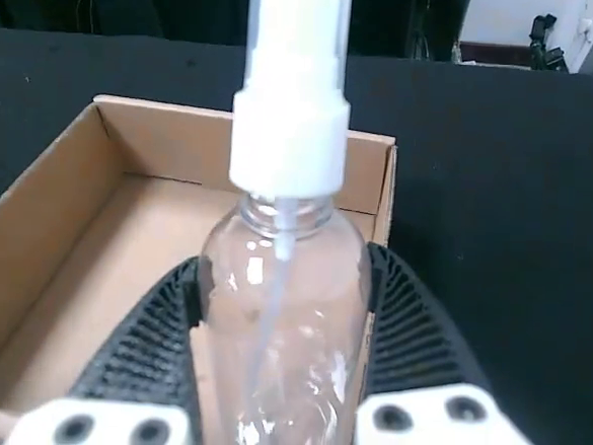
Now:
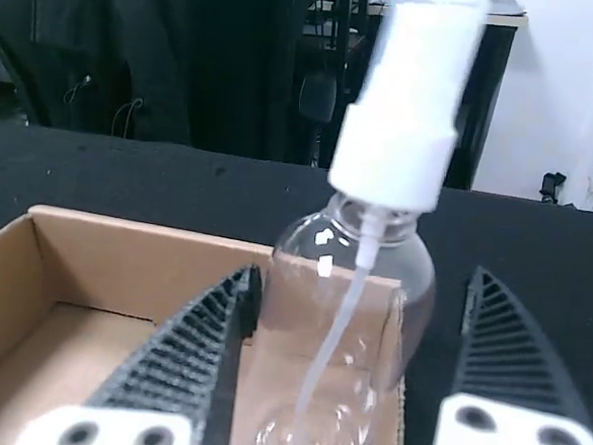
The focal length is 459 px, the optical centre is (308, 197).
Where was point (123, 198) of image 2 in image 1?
hidden
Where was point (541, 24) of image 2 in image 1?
out of view
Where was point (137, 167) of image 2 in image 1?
[110, 64]
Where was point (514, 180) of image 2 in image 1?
[504, 27]
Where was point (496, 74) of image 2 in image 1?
out of view
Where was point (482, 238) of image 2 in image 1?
[433, 103]
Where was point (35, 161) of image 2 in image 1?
[13, 67]
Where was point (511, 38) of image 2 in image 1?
out of view
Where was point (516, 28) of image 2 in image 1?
out of view
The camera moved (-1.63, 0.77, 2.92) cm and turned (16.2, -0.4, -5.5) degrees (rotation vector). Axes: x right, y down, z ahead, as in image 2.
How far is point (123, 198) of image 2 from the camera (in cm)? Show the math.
In image 1: hidden, so can't triangulate
Estimated depth ≈ 27.0 cm
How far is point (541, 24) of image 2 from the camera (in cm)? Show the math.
In image 1: out of view, so can't triangulate
Estimated depth ≈ 133.0 cm
